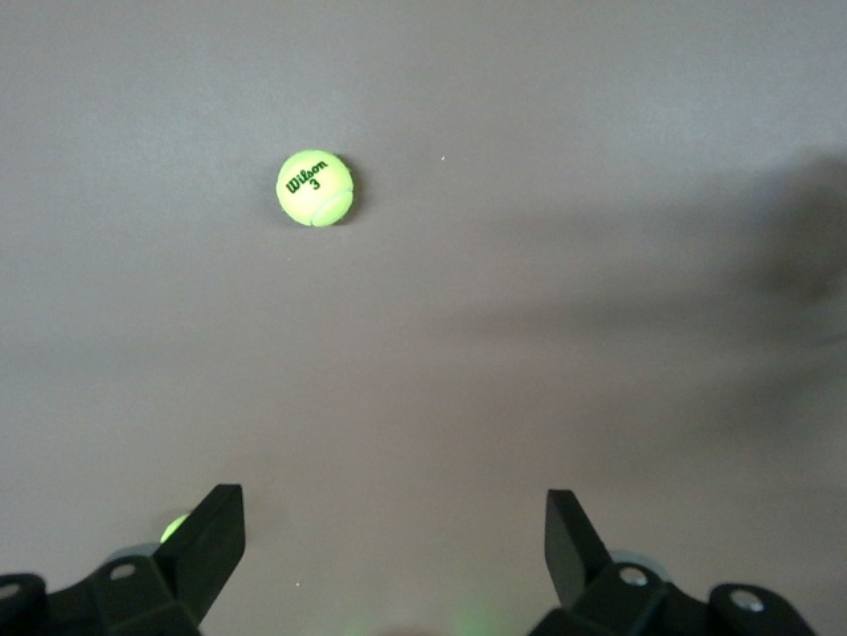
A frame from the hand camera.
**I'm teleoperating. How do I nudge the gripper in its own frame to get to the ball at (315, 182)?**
0.088 m to the left / 0.160 m up / 0.297 m forward

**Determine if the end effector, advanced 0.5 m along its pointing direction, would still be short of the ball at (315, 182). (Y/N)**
N

